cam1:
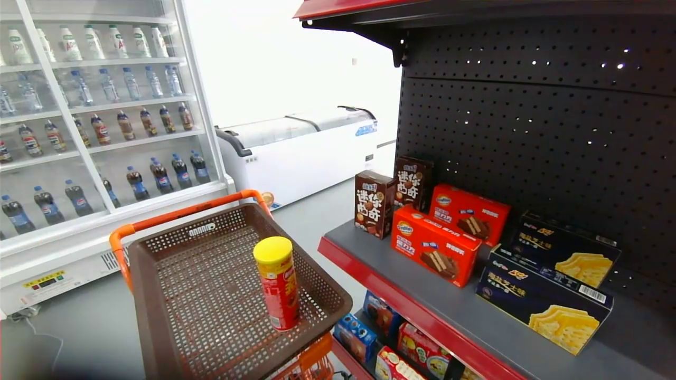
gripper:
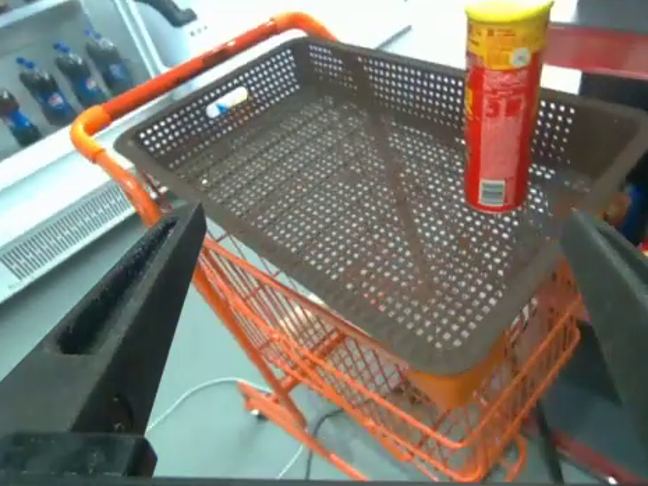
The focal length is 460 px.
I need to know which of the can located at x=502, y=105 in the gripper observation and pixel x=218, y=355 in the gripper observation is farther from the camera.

Pixel x=218, y=355 in the gripper observation.

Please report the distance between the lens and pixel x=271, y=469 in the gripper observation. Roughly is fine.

1040 millimeters.

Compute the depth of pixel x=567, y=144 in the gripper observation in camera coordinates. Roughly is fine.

484 millimeters.

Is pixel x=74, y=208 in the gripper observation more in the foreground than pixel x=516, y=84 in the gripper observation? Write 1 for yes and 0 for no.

0

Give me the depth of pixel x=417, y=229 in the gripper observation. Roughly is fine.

497 millimeters.

